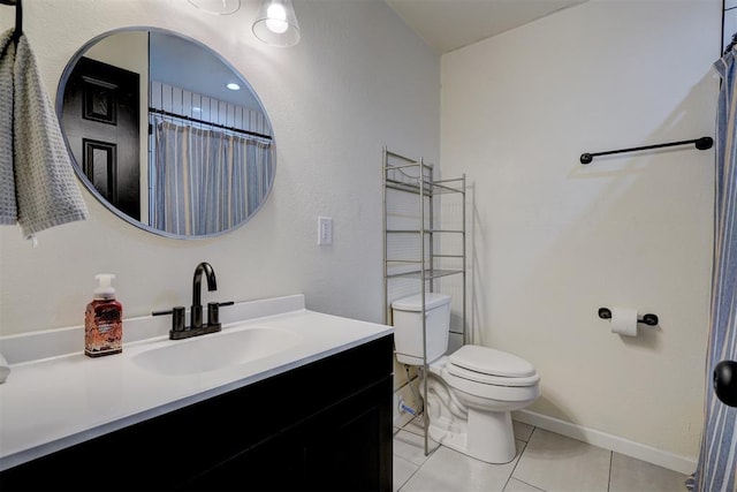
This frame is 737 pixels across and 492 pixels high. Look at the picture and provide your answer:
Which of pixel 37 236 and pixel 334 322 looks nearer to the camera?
pixel 37 236

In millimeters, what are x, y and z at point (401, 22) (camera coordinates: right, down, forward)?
(196, -1337, 2033)

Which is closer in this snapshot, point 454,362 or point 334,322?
point 334,322

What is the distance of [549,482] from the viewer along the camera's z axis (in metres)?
1.51

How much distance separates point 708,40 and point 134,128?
2.41 metres

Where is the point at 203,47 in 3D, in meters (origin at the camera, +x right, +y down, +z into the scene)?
(-0.54, -0.65, 1.11)

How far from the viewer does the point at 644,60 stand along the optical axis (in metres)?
1.74

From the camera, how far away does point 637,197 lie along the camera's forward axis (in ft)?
5.74

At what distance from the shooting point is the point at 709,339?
1.25 meters

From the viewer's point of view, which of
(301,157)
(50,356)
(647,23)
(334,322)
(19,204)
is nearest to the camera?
(19,204)

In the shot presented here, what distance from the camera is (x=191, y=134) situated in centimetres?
110

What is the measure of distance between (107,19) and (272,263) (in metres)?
0.85

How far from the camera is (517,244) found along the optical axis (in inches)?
82.8

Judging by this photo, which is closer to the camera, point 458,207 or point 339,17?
point 339,17

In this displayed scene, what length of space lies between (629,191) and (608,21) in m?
0.93

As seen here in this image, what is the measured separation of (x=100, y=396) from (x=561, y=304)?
82.1 inches

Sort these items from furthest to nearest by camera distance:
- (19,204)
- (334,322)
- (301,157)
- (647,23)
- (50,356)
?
1. (647,23)
2. (301,157)
3. (334,322)
4. (50,356)
5. (19,204)

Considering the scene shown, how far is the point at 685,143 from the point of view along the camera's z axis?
161 cm

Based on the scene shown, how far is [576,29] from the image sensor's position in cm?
192

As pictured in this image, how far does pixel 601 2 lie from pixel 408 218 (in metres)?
1.55

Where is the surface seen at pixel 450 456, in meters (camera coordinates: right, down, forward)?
(0.41, 1.06, 1.70)

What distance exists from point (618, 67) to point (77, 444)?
252 centimetres

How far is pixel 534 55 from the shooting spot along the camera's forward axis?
205 centimetres
